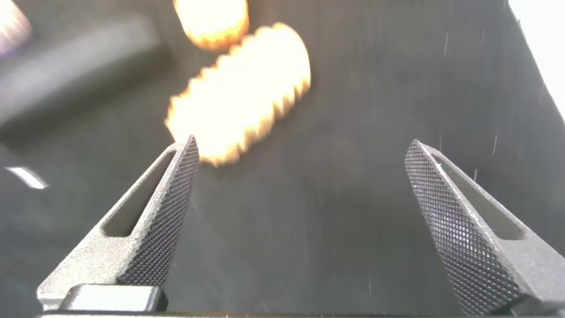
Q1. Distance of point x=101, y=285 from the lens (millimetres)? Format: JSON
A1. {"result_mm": 66}

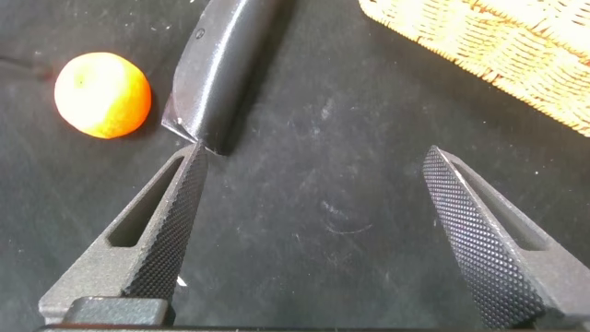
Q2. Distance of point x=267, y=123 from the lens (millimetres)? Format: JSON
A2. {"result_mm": 254}

